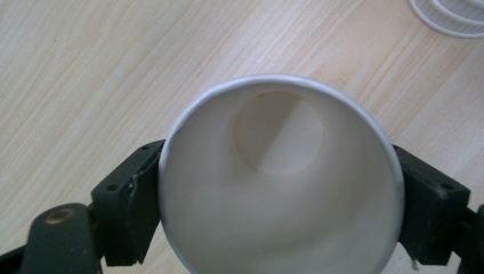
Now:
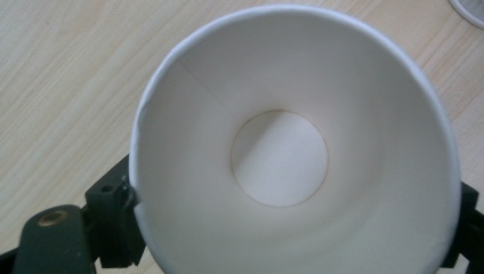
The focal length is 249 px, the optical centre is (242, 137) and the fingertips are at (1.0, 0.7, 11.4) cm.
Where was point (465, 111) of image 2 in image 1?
[426, 105]
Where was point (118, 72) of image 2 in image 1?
[122, 83]
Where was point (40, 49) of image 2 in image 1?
[50, 64]
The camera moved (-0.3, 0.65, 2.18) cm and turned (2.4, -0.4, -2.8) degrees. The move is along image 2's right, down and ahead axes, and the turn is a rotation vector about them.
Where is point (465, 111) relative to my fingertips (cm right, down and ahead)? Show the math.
Same point in image 1: (426, 105)
Lens distortion: small
Corrected for the turn = (426, 105) rotated by (-2.4, 0.4, 2.8) degrees = (429, 124)
Shift in x = 429 - 465 = -36 px
Pixels from centre = 429 - 242 = 187 px
Depth = (focal length * move right - pixels from centre * move ahead) / shift = (249 * (-0.3) - 187 * 2.18) / (-36) = (-74.7 - 407.66) / (-36) = -482.36 / (-36) = 13.4 cm
Right of the camera ≈ 12.2 cm
Down from the camera ≈ -1.4 cm
From the fingertips = (right, down, depth) - fingertips = (12.2, -1.4, 13.4) - (1.0, 0.7, 11.4) = (11.2, -2.1, 2.0) cm
Is that point where the fingertips would close? no
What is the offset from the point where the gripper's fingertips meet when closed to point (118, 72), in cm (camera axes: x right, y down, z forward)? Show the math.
Same point in image 1: (122, 83)
Lens distortion: small
Corrected for the turn = (122, 83) rotated by (-2.4, 0.4, 2.8) degrees = (128, 88)
Shift in y = 88 - 72 = 16 px
Pixels from centre = 88 - 137 = -49 px
Depth = (focal length * move down - pixels from centre * move ahead) / shift = (249 * 0.65 - (-49) * 2.18) / 16 = (161.85 - (-106.82)) / 16 = 268.67 / 16 = 16.8 cm
Right of the camera = (x - centre x) * depth / focal length = (118 - 242) * 16.8 / 249 = -8.4 cm
Down from the camera = (y - centre y) * depth / focal length = (72 - 137) * 16.8 / 249 = -4.4 cm
From the fingertips = (right, down, depth) - fingertips = (-8.4, -4.4, 16.8) - (1.0, 0.7, 11.4) = (-9.4, -5.1, 5.4) cm
Is that point where the fingertips would close? no
